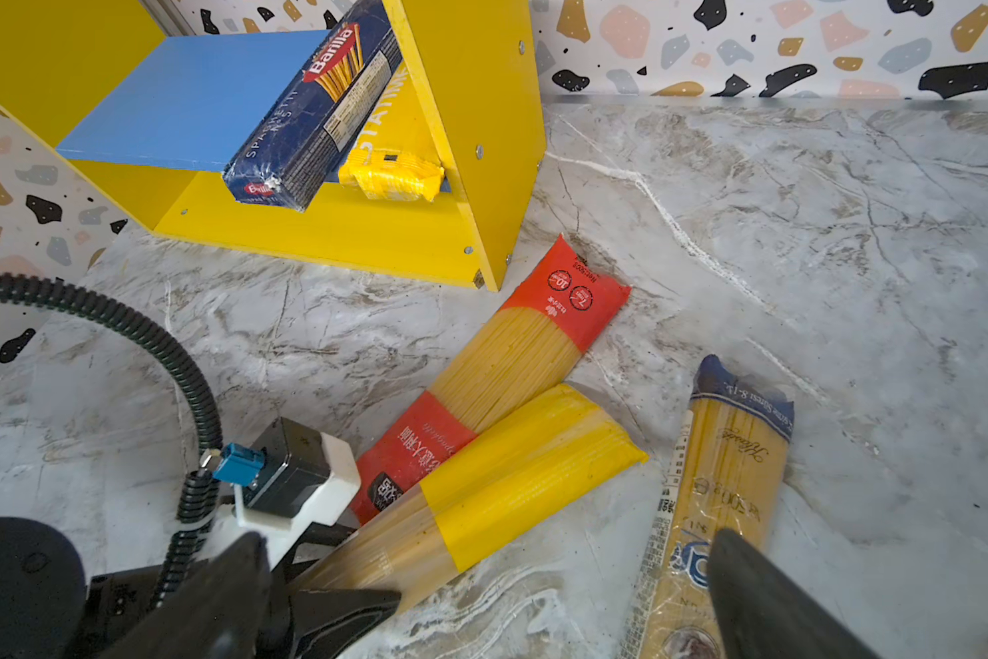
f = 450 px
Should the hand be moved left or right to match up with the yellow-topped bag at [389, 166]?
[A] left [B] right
A
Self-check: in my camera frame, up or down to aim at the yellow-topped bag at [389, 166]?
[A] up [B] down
A
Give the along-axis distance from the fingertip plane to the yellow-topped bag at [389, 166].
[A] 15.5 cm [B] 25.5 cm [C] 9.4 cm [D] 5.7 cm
B
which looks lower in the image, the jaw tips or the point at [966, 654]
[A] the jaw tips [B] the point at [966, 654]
B
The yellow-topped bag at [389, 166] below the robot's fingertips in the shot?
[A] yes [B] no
B
